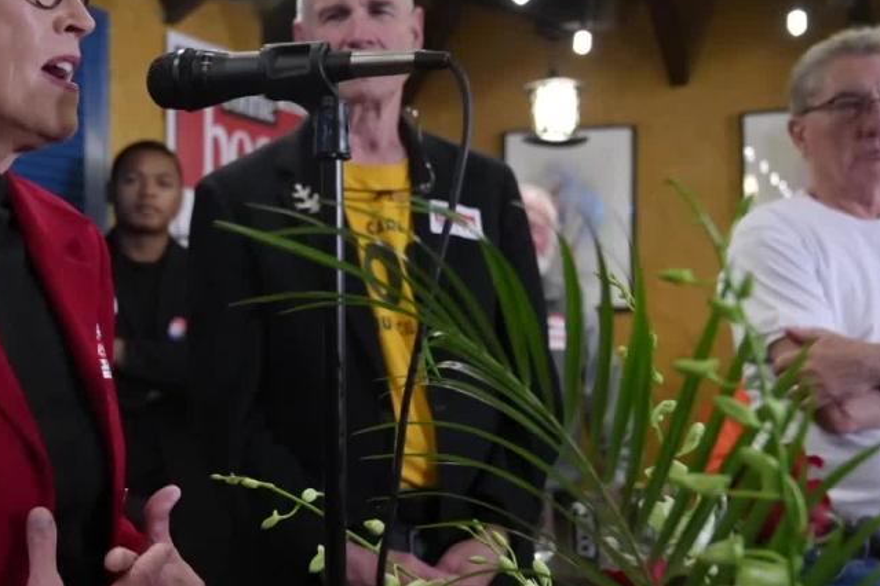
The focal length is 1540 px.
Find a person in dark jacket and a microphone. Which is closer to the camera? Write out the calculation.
Person in dark jacket: pixel (291, 339), depth ≈ 169.4 cm
Microphone: pixel (273, 72), depth ≈ 120.7 cm
Compare the depths: 120.7 < 169.4
Closer: microphone
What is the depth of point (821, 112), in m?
1.956
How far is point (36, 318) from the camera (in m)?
1.257
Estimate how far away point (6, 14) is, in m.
1.236
